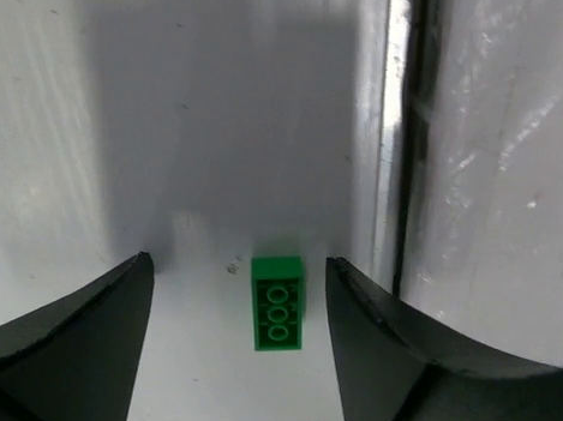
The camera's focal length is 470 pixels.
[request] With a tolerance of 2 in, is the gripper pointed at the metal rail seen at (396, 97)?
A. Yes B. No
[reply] B
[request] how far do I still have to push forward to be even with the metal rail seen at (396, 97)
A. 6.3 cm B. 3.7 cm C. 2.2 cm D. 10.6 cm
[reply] C
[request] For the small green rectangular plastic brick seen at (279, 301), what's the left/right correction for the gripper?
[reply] right 1.3 cm
